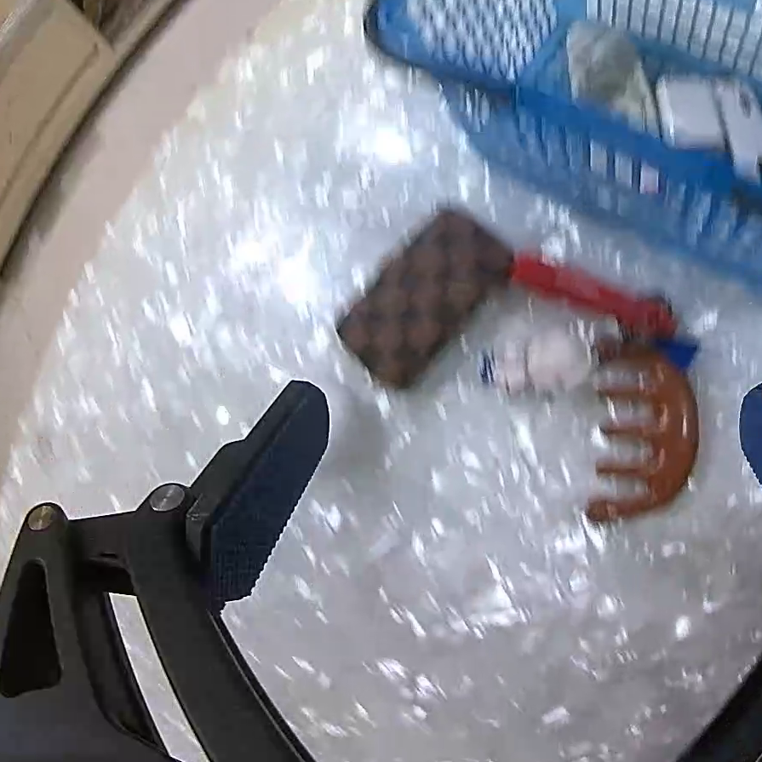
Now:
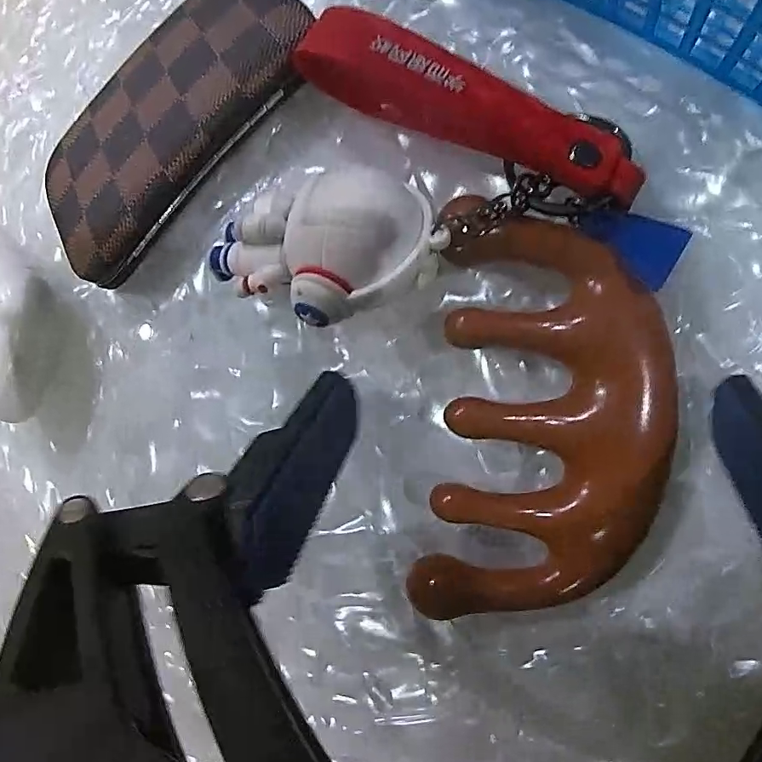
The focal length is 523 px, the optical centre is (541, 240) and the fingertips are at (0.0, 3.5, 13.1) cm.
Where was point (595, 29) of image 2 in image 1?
[649, 240]
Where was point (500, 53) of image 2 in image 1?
[603, 257]
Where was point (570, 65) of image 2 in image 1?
[638, 262]
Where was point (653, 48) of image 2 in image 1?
[679, 247]
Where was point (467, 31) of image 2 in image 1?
[585, 244]
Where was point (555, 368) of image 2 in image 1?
[645, 409]
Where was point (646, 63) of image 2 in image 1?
[676, 256]
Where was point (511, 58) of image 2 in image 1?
[609, 259]
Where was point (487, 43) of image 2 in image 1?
[596, 251]
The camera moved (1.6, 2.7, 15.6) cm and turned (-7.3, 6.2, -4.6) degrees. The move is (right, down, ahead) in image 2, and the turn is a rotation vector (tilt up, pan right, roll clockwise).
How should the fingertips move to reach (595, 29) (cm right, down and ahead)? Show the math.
Same point in image 1: (649, 240)
Lens distortion: too large to triangulate
Estimated depth: about 14.3 cm
Right of the camera: about 1.6 cm
Down from the camera: about -6.1 cm
From the fingertips = (right, down, depth) - fingertips = (1.6, -6.1, 14.3) - (0.0, 3.5, 13.1) = (1.6, -9.6, 1.2) cm
Between the fingers? no
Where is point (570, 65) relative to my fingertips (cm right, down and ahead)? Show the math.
Same point in image 1: (638, 262)
Lens distortion: small
Corrected for the turn = (638, 262) rotated by (7.3, -6.2, 4.6) degrees = (581, 201)
Shift in y = 201 - 65 = 136 px
Pixels from centre = 201 - 240 = -39 px
Depth = (focal length * move down - pixels from centre * move ahead) / shift = (523 * 2.7 - (-39) * 15.6) / 136 = (1412.1 - (-608.4)) / 136 = 2020.5 / 136 = 14.9 cm
Right of the camera: about 0.9 cm
Down from the camera: about -5.2 cm
From the fingertips = (right, down, depth) - fingertips = (0.9, -5.2, 14.9) - (0.0, 3.5, 13.1) = (0.9, -8.7, 1.8) cm
Between the fingers? no
